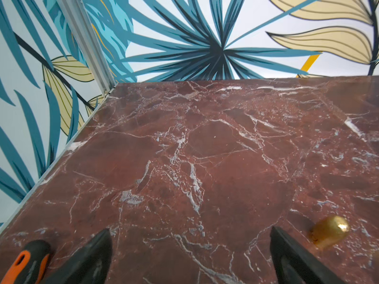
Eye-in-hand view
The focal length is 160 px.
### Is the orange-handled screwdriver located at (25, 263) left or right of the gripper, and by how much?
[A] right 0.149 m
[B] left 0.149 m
[B] left 0.149 m

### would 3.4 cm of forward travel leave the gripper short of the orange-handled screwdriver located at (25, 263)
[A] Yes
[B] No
[B] No

